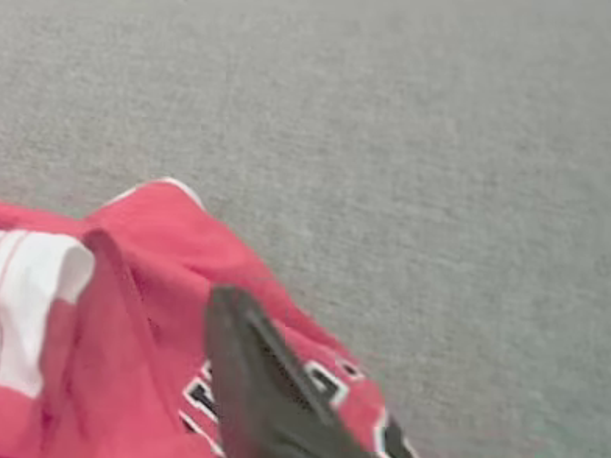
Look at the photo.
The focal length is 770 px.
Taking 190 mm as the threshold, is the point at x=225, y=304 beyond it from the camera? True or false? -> False.
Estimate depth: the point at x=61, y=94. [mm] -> I'd say 243 mm.
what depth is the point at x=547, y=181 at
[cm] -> Roughly 25.5 cm.
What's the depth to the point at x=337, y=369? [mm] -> I'd estimate 163 mm.
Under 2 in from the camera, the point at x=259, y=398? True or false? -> False.
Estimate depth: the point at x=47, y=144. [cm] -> It's roughly 22.6 cm from the lens.
